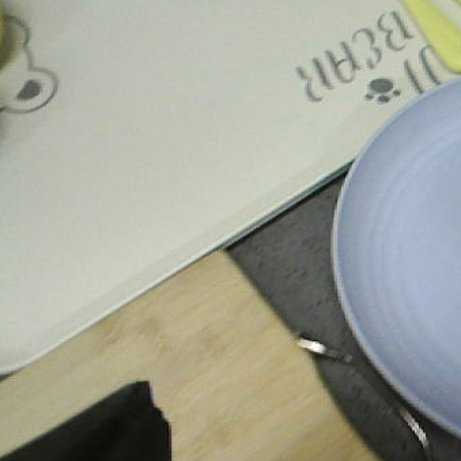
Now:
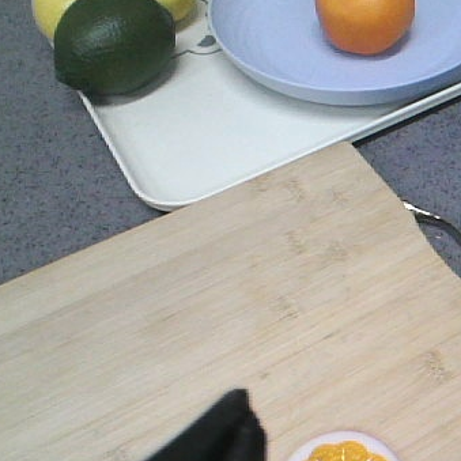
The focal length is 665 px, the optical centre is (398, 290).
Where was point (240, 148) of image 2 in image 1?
[84, 263]
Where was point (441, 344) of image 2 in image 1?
out of view
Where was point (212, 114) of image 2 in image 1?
[45, 210]
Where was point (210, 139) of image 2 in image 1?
[43, 251]
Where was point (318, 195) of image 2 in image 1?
[188, 340]
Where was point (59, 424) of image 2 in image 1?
out of view
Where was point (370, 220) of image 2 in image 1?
[258, 376]
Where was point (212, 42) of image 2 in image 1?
[37, 92]
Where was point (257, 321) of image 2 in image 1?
out of view
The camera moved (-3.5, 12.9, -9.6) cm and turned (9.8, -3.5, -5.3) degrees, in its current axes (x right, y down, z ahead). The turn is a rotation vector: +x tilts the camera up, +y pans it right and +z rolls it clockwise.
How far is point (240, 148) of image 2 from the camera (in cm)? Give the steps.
In image 1: (84, 263)
Lens distortion: small
With the camera's turn undone = (84, 263) rotated by (-9.8, 3.5, 5.3) degrees = (130, 350)
Parallax in y = 350 - 148 = 202 px
Pixels from centre = 350 - 290 = 60 px
Depth = (focal length · move down - pixels from centre · move ahead) / parallax = (665 · 12.9 - 60 · (-9.6)) / 202 = (8578.5 - (-576)) / 202 = 9154.5 / 202 = 45.3 cm
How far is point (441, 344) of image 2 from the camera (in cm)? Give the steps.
In image 1: out of view, so can't triangulate
Estimated depth ≈ 34.6 cm
